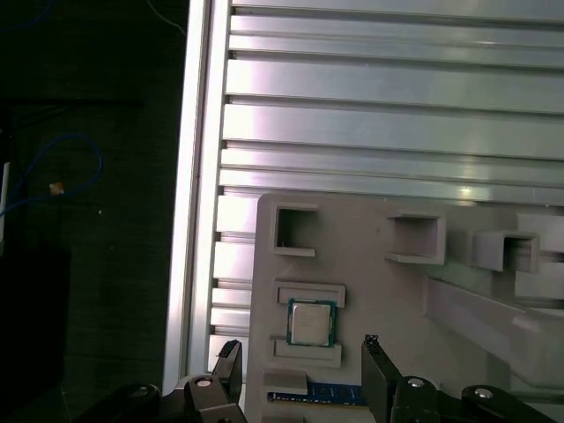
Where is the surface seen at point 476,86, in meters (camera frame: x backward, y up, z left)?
(-0.300, 0.112, -0.169)

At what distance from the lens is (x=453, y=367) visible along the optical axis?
287mm

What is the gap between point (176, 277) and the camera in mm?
300

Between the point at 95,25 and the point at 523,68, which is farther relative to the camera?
the point at 95,25

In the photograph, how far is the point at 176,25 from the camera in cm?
120.4

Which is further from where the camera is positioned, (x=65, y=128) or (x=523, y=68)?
(x=65, y=128)

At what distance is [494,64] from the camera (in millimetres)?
301

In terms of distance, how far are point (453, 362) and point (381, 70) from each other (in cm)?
25.6

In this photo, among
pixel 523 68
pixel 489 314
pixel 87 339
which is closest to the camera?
pixel 489 314

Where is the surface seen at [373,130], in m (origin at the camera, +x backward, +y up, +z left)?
(-0.301, 0.073, -0.079)

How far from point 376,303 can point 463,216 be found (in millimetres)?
103

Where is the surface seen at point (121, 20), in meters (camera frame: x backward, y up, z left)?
(-1.208, 0.683, 0.565)

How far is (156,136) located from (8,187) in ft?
1.564

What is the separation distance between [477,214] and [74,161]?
1.279 metres

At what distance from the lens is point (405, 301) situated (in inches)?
11.37

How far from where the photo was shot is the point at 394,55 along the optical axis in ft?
0.992

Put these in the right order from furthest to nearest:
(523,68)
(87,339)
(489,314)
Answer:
(87,339) > (523,68) > (489,314)

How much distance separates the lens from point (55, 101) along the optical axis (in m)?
1.040

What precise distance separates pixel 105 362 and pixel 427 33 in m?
1.296

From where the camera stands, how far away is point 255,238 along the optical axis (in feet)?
0.973

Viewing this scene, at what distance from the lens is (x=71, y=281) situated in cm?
117.3

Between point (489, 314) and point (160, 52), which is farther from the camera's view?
point (160, 52)

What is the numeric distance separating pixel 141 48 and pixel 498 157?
1249 mm
